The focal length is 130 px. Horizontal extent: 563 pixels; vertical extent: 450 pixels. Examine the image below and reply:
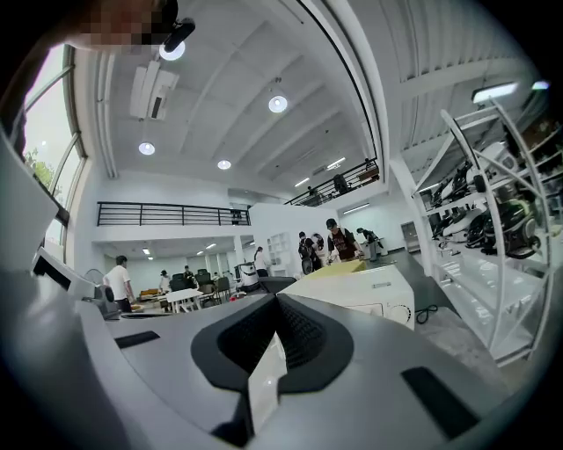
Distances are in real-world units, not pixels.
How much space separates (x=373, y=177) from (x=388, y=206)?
4.210 feet

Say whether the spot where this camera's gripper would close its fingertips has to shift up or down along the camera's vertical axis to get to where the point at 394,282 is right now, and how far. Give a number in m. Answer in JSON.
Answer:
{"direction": "down", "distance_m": 0.102}

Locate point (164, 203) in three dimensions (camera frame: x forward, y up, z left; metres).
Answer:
(3.537, 0.757, 3.779)

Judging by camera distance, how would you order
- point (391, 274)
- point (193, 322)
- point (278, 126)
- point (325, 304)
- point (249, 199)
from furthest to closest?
point (249, 199) > point (278, 126) > point (391, 274) > point (325, 304) > point (193, 322)

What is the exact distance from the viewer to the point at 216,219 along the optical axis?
4896 mm

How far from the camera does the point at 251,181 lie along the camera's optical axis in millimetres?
6290

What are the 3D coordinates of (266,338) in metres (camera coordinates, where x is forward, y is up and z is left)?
(0.085, -0.089, 0.010)

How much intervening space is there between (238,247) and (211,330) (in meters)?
5.529

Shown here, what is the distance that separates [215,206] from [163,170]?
8.148 ft

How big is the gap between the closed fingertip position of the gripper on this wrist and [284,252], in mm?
4633

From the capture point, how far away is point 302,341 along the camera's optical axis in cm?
7.1

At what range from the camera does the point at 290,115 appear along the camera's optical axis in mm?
3846

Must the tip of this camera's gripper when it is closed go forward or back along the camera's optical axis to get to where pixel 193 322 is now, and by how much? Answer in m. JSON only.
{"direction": "back", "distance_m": 0.046}

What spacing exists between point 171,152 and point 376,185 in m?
8.207

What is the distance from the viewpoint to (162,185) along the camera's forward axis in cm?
363.0

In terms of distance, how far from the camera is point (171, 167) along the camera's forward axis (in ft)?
13.053

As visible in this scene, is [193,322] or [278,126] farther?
[278,126]

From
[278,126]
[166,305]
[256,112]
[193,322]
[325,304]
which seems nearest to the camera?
[193,322]

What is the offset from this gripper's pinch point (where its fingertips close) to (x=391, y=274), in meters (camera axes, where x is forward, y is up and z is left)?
(0.233, -0.105, -0.374)

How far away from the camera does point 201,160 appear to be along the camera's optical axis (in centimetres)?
490.9

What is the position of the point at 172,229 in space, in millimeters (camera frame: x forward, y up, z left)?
(3647, -115, 3444)

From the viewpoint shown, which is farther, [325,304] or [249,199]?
[249,199]

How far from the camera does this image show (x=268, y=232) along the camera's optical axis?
16.926ft

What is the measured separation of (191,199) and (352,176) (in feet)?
21.662

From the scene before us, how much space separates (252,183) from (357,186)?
481.3cm

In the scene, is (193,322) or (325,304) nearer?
(193,322)

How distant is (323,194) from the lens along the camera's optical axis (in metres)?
5.807
